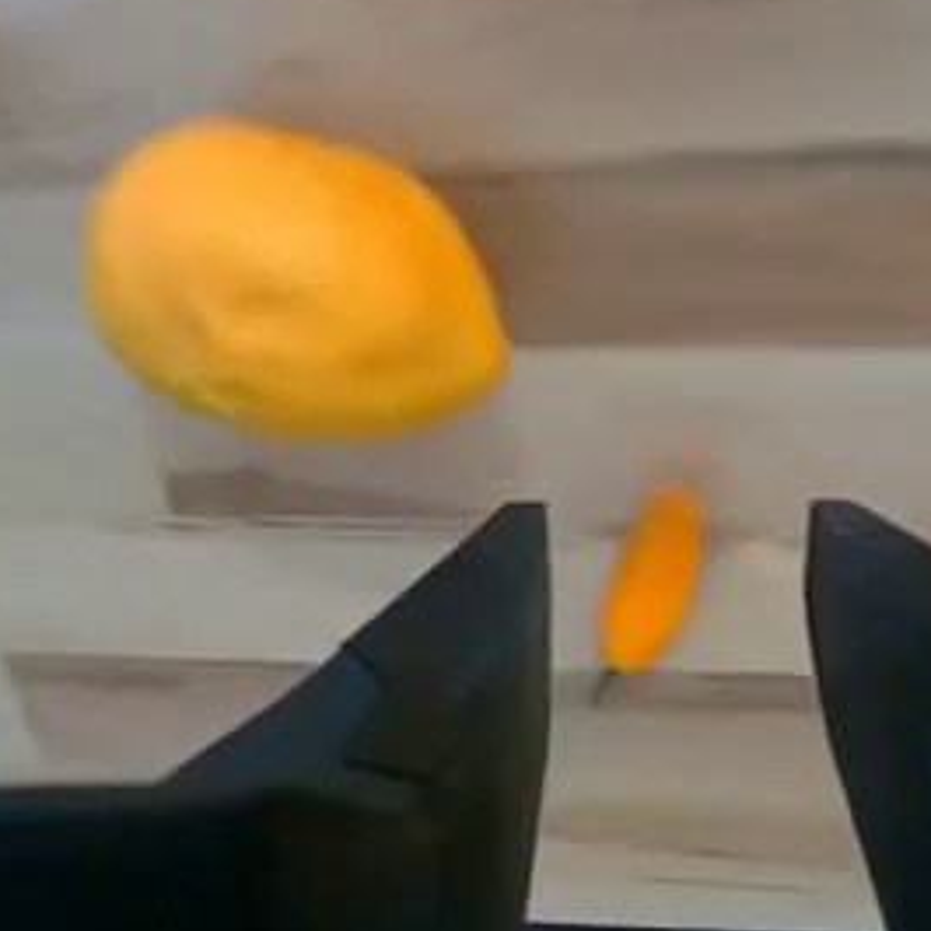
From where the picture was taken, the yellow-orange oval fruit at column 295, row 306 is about 0.190 metres away.
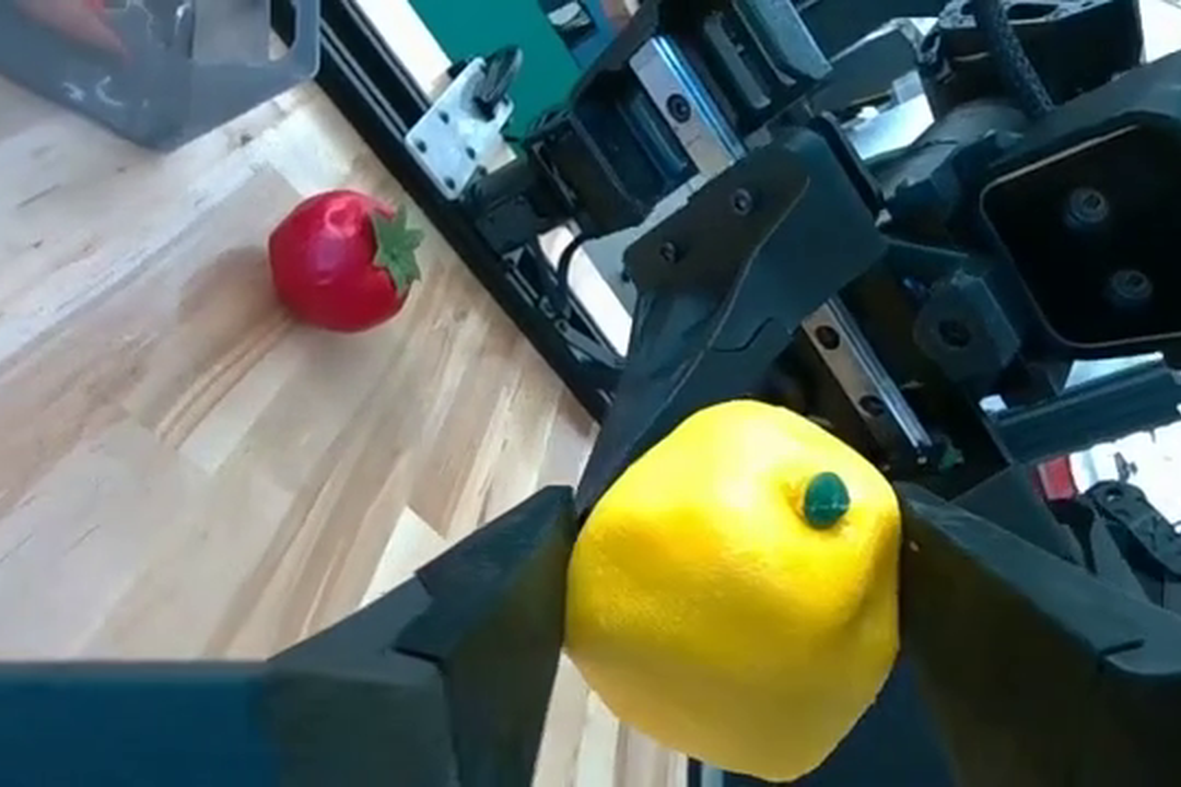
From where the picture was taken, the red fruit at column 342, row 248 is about 0.331 metres away.
